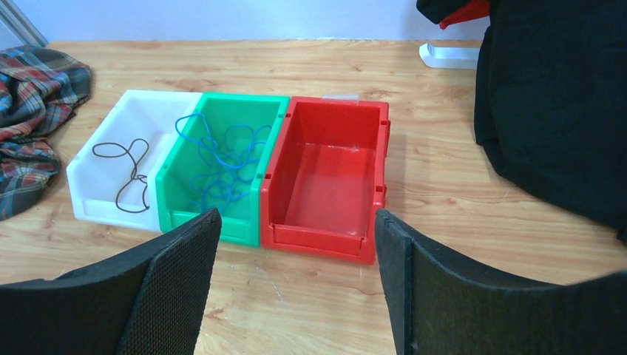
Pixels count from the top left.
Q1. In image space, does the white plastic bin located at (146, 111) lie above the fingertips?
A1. yes

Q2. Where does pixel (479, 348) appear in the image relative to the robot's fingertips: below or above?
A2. below

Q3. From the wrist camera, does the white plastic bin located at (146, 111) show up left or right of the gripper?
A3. left

